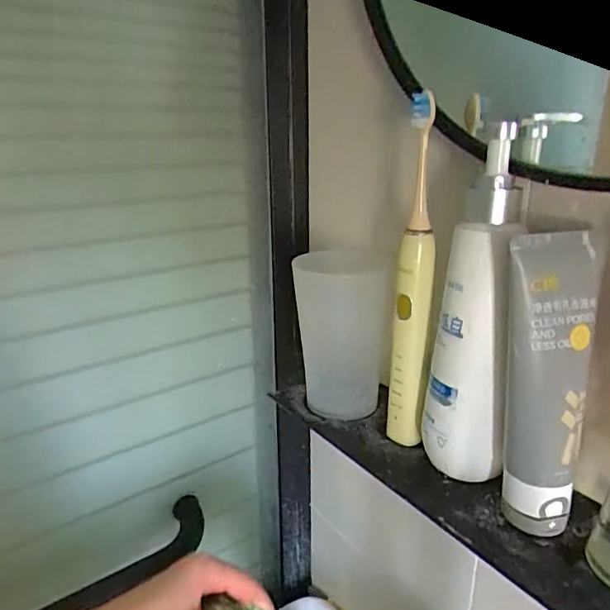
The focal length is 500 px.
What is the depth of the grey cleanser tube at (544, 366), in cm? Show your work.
Edges: (556, 231), (544, 537)
True size ~ 16.9 cm
Apparent size = sqrt((556 - 544)**2 + (537 - 231)**2) = 306 px
Depth = focal length * true size / apparent size = 500 * 16.9 / 306 = 27.6 cm
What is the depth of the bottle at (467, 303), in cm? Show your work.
Edges: (499, 123), (465, 483)
True size ~ 20.9 cm
Apparent size = sqrt((499 - 465)**2 + (483 - 123)**2) = 362 px
Depth = focal length * true size / apparent size = 500 * 20.9 / 362 = 28.9 cm
